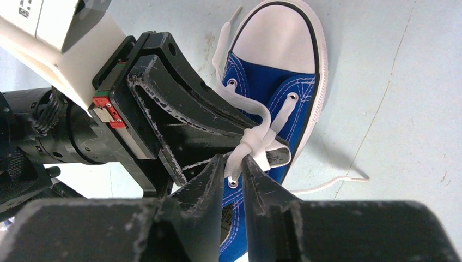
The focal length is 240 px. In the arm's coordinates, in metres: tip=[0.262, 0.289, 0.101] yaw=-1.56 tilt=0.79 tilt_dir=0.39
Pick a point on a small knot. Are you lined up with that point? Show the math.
Small knot: pixel (250, 138)
Where the gripper would land if lowered vertically: (265, 135)
Error right in the image ~ 0.010 m (as if seen from straight overhead; perspective puts the point's pixel left of the landing spot)
Error up in the image ~ 0.012 m
Image right, in the arm's axes = (cos(yaw), sin(yaw)) = (cos(-1.56), sin(-1.56)) = (0.011, -1.000)
Image up, in the arm's axes = (-sin(yaw), cos(yaw)) = (1.000, 0.011)
Move = error right * image right + error up * image up = 0.010 * (0.011, -1.000) + 0.012 * (1.000, 0.011) = (0.012, -0.010) m
Target = tip + move = (0.262, 0.289) + (0.012, -0.010) = (0.274, 0.279) m
Length of the move = sqrt(0.012**2 + (-0.010)**2) = 0.016 m
Lined up (within 0.02 m)? 0.016 < 0.02, so yes
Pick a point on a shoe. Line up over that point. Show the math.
Shoe: pixel (274, 75)
Where the gripper would land if lowered vertically: (265, 135)
Error right in the image ~ 0.017 m
Error up in the image ~ 0.055 m
Image right, in the arm's axes = (cos(yaw), sin(yaw)) = (cos(-1.56), sin(-1.56)) = (0.011, -1.000)
Image up, in the arm's axes = (-sin(yaw), cos(yaw)) = (1.000, 0.011)
Move = error right * image right + error up * image up = 0.017 * (0.011, -1.000) + 0.055 * (1.000, 0.011) = (0.055, -0.016) m
Target = tip + move = (0.262, 0.289) + (0.055, -0.016) = (0.317, 0.273) m
Length of the move = sqrt(0.055**2 + (-0.016)**2) = 0.057 m
Already lined up (within 0.02 m)? 0.057 >= 0.02, so no
